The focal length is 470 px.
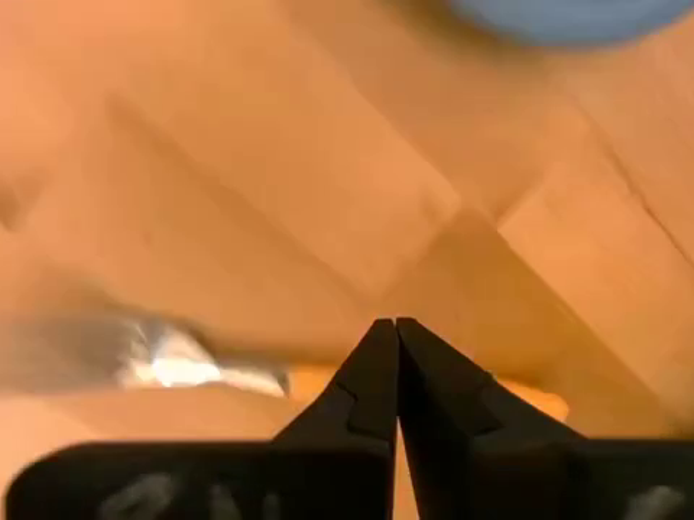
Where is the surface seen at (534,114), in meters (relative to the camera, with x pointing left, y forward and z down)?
(-0.062, 0.153, -0.048)

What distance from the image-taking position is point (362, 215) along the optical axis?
15.5 cm

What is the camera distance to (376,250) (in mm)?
161

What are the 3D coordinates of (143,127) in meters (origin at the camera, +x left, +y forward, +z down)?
(0.057, 0.132, -0.037)

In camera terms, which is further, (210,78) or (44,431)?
(44,431)

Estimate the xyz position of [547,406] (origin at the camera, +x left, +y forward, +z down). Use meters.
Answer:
(-0.086, 0.199, 0.063)

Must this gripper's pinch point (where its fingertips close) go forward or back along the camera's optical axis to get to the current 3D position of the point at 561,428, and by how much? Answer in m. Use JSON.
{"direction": "back", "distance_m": 0.048}

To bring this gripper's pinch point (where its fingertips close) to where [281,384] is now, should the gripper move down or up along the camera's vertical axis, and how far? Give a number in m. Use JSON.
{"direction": "down", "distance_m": 0.028}

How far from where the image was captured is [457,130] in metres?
0.15

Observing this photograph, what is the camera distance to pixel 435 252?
16.6 centimetres

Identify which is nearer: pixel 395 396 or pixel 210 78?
pixel 395 396

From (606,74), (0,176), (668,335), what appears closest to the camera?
(0,176)

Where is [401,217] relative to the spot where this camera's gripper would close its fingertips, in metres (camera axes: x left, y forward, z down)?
(-0.006, 0.049, -0.033)

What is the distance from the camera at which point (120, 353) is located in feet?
0.52

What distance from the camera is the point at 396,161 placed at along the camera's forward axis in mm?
151

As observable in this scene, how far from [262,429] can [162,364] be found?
1.83 inches

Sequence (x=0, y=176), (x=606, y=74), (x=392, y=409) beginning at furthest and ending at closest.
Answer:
(x=606, y=74)
(x=0, y=176)
(x=392, y=409)

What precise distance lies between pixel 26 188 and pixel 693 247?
0.787ft

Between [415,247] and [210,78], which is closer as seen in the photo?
[210,78]

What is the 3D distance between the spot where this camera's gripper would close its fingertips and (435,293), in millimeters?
67

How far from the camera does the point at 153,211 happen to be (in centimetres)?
14.2

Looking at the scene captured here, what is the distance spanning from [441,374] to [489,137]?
103 mm

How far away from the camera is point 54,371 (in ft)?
0.51

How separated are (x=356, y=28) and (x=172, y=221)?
79 mm

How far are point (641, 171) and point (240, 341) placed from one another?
0.518 feet

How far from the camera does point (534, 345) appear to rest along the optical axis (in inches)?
7.55

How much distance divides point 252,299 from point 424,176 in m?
0.07
